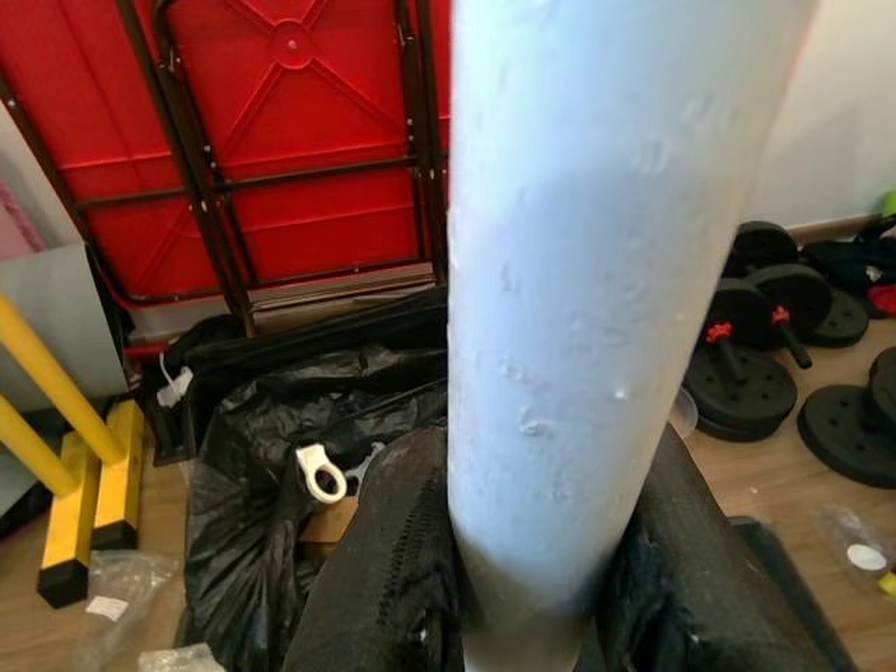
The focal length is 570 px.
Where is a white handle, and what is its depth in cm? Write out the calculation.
Position in the image: (312, 458)
Opposite edges: (308, 447), (335, 501)
Size in the image = √((335 - 308)² + (501 - 447)²) = 60 px
Physical size ≈ 8.7 cm
Distance = focal length × physical size / size in the image = 570 × 8.7 / 60 = 82.7 cm
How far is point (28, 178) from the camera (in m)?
0.945
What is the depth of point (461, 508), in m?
0.065
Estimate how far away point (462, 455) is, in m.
0.063
